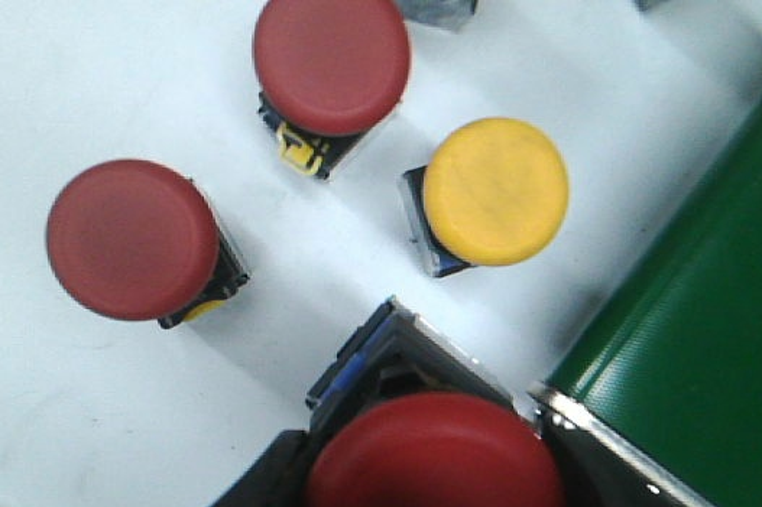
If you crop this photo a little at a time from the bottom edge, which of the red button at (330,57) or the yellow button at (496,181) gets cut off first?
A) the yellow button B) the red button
A
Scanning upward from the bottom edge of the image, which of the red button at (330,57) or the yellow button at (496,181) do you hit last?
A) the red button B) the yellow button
A
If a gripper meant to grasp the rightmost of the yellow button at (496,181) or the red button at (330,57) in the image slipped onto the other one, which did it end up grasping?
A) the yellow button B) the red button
B
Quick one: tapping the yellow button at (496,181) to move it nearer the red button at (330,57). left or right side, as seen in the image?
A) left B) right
B
